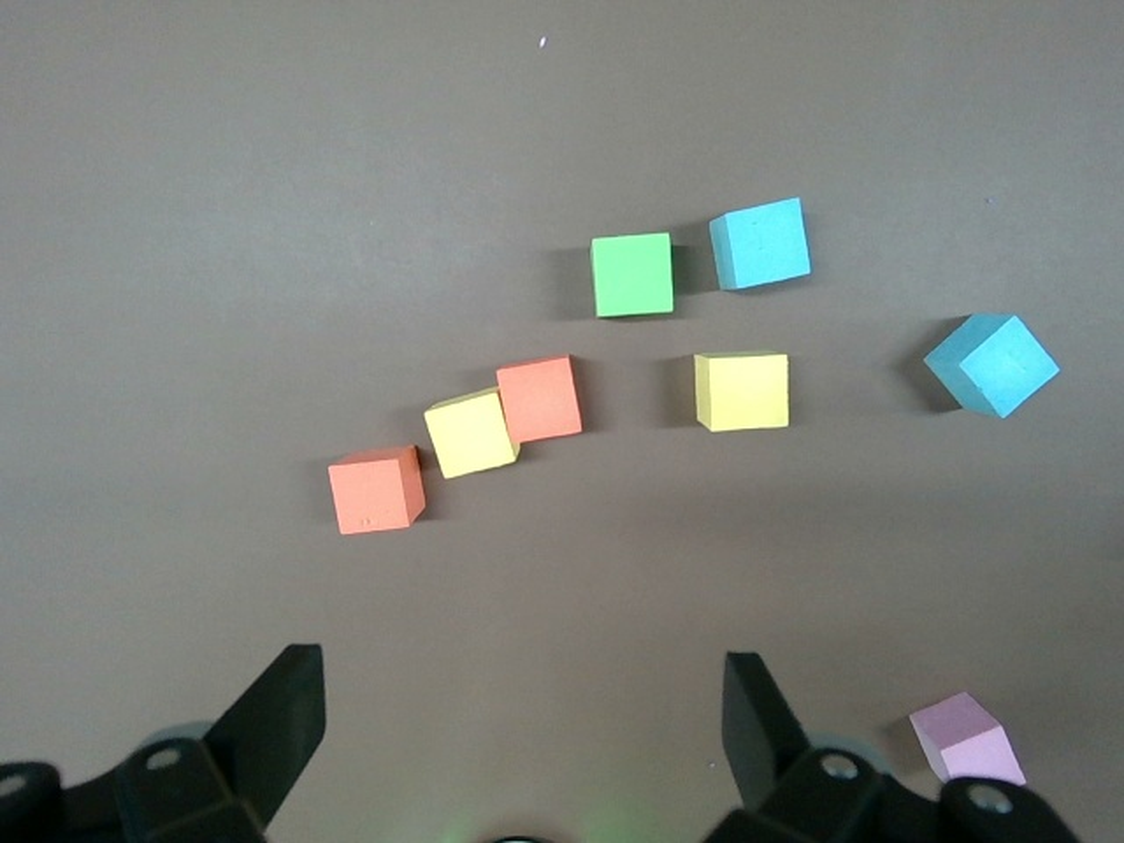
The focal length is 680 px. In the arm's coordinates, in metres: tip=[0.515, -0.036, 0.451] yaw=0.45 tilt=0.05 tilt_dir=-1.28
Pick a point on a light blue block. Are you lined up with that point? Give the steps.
Light blue block: pixel (759, 241)
Going straight down, the gripper lands at: (559, 437)
Gap right in the picture: about 0.159 m
Gap up in the picture: about 0.152 m
Picture right, in the arm's axes = (cos(yaw), sin(yaw)) = (cos(0.45), sin(0.45)) = (0.900, 0.435)
Picture up, in the arm's axes = (-sin(yaw), cos(yaw)) = (-0.435, 0.900)
Move = gap right * picture right + gap up * picture up = 0.159 * (0.900, 0.435) + 0.152 * (-0.435, 0.900) = (0.077, 0.206) m
Target = tip + move = (0.515, -0.036) + (0.077, 0.206) = (0.592, 0.170) m
Distance to move = sqrt(0.077^2 + 0.206^2) = 0.220 m
Lined up (within 0.02 m)? 0.220 >= 0.02, so no
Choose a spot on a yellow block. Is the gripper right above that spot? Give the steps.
Yellow block: pixel (740, 387)
Going straight down, the gripper lands at: (559, 437)
Gap right in the picture: about 0.147 m
Gap up in the picture: about 0.038 m
Picture right, in the arm's axes = (cos(yaw), sin(yaw)) = (cos(0.45), sin(0.45)) = (0.900, 0.435)
Picture up, in the arm's axes = (-sin(yaw), cos(yaw)) = (-0.435, 0.900)
Move = gap right * picture right + gap up * picture up = 0.147 * (0.900, 0.435) + 0.038 * (-0.435, 0.900) = (0.116, 0.098) m
Target = tip + move = (0.515, -0.036) + (0.116, 0.098) = (0.631, 0.062) m
Distance to move = sqrt(0.116^2 + 0.098^2) = 0.152 m
Lined up (within 0.02 m)? 0.152 >= 0.02, so no
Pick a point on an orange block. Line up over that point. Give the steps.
Orange block: pixel (376, 483)
Going straight down, the gripper lands at: (559, 437)
Gap right in the picture: about -0.152 m
Gap up in the picture: about -0.037 m
Picture right, in the arm's axes = (cos(yaw), sin(yaw)) = (cos(0.45), sin(0.45)) = (0.900, 0.435)
Picture up, in the arm's axes = (-sin(yaw), cos(yaw)) = (-0.435, 0.900)
Move = gap right * picture right + gap up * picture up = -0.152 * (0.900, 0.435) + (-0.037) * (-0.435, 0.900) = (-0.121, -0.099) m
Target = tip + move = (0.515, -0.036) + (-0.121, -0.099) = (0.394, -0.135) m
Distance to move = sqrt((-0.121)^2 + (-0.099)^2) = 0.156 m
Already lined up (within 0.02 m)? 0.156 >= 0.02, so no
